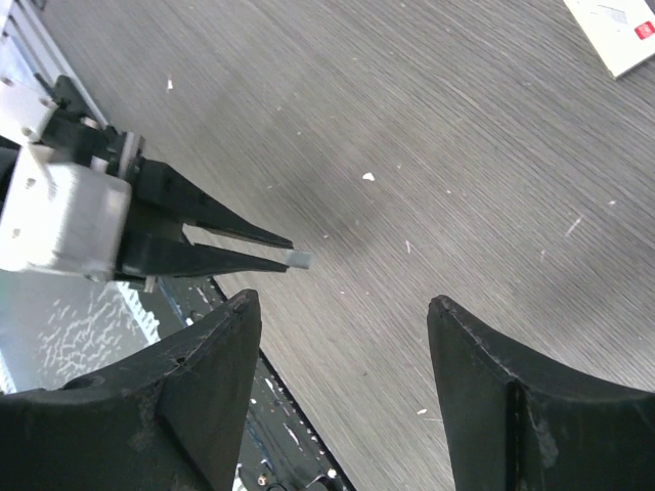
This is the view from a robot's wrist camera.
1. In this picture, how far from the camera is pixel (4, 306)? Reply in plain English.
Pixel (4, 306) sits 74.3cm from the camera.
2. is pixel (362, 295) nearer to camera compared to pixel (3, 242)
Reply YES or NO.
NO
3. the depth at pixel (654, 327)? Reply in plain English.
Pixel (654, 327) is at a depth of 24.2cm.
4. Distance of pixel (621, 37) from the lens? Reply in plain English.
The camera sees pixel (621, 37) at a depth of 23.8cm.
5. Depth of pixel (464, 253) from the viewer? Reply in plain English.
Measured from the camera, pixel (464, 253) is 30.8cm away.
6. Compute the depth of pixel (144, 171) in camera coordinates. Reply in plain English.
Along the camera's viewing axis, pixel (144, 171) is 23.3cm out.
